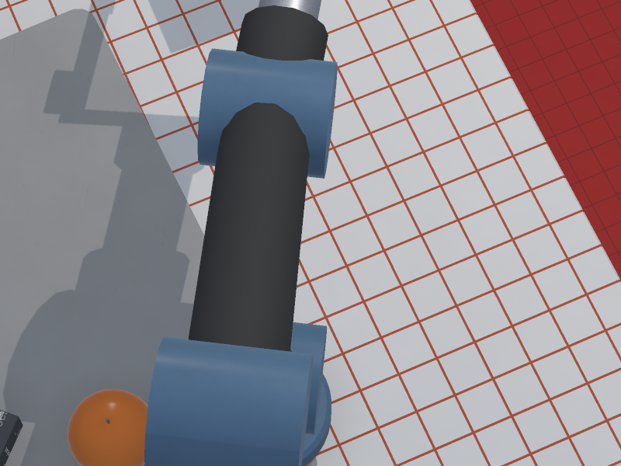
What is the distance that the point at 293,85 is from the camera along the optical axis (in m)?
1.241

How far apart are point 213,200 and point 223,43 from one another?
422 millimetres

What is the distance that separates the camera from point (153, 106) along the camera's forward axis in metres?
1.558

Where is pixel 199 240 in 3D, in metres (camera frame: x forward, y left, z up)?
(1.510, 0.093, -0.006)

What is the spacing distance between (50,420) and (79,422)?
68mm

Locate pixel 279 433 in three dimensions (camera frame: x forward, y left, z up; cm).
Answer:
(102.8, 1.7, -11.4)

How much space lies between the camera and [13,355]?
1.471m

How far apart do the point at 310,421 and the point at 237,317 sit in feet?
0.823

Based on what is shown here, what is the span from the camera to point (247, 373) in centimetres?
104.0

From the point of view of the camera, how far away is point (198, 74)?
5.150 feet

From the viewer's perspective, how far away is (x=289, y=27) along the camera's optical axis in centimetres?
127.1

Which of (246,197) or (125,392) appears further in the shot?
(125,392)

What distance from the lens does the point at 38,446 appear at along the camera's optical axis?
144.3 cm

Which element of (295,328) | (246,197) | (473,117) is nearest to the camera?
(246,197)

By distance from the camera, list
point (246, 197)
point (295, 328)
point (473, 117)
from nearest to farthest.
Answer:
1. point (246, 197)
2. point (295, 328)
3. point (473, 117)

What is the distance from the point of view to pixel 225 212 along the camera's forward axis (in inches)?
45.72

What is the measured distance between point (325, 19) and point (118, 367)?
364mm

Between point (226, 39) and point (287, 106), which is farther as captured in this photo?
point (226, 39)

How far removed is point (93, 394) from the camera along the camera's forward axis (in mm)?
1409

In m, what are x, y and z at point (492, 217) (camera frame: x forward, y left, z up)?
(1.521, -0.154, 0.013)

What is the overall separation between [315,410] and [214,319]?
24.4 centimetres

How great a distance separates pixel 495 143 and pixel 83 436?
1.435ft

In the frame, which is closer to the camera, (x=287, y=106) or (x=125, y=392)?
(x=287, y=106)
